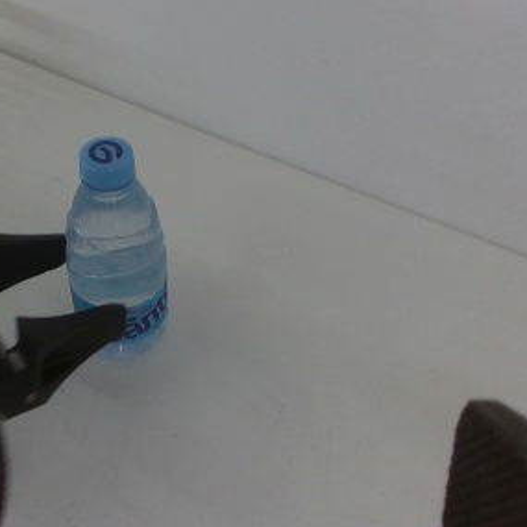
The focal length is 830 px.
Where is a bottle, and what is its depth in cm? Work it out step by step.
Location: (117, 250)
Endpoints: (70, 248), (166, 243)
Size in the image = sqrt((166 - 70)^2 + (248 - 243)^2) = 96 px
Physical size: about 6.0 cm
Distance = focal length * physical size / size in the image = 830 * 6.0 / 96 = 51.9 cm
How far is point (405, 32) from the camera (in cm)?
56.5
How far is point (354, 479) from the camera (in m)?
0.518
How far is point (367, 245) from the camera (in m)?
0.653
